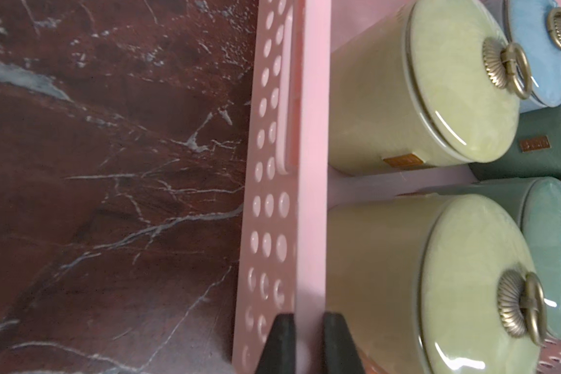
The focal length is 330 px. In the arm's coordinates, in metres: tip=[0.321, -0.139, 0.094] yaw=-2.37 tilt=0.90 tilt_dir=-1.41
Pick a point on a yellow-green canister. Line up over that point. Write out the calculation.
Yellow-green canister: pixel (473, 305)
Going straight down, the gripper lands at: (254, 303)
Offset right in the picture ≈ 0.058 m
Offset up in the picture ≈ 0.001 m
Picture right, in the arm's axes = (cos(yaw), sin(yaw)) = (cos(-2.37), sin(-2.37)) = (-0.717, -0.697)
Picture up, in the arm's axes = (-sin(yaw), cos(yaw)) = (0.697, -0.717)
Move = offset right × picture right + offset up × picture up = 0.058 × (-0.717, -0.697) + 0.001 × (0.697, -0.717) = (-0.041, -0.041) m
New position = tip + move = (0.321, -0.139) + (-0.041, -0.041) = (0.280, -0.180) m
Distance to move = √((-0.041)² + (-0.041)²) = 0.058 m
Lined up before the move (within 0.02 m)? 0.058 ≥ 0.02, so no
